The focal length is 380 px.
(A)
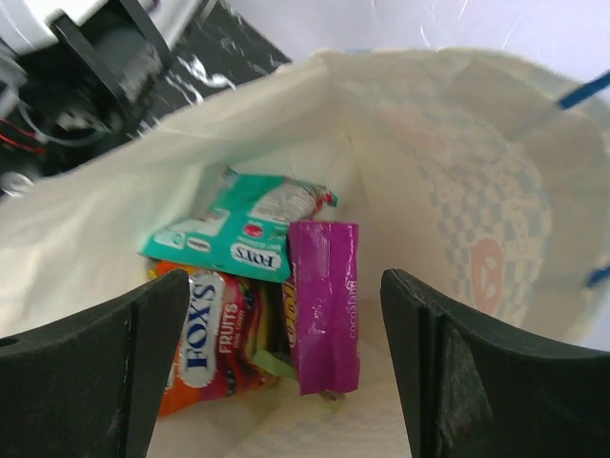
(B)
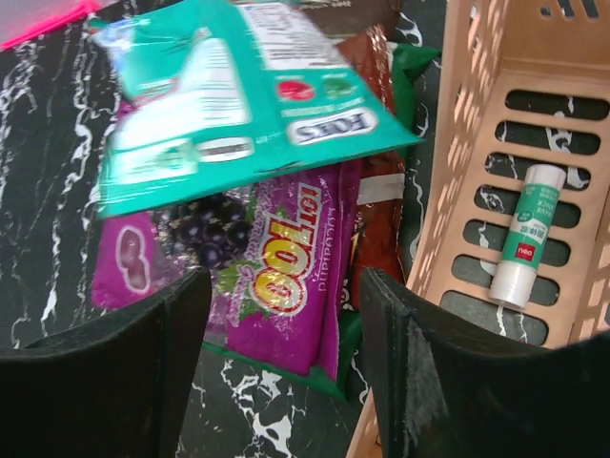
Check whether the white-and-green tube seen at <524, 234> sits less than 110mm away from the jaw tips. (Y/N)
N
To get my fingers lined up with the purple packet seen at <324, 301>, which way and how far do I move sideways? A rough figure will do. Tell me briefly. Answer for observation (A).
Something like 23mm right.
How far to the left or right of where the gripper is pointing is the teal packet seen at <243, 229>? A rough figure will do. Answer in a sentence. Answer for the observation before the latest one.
It comes to 43mm left.
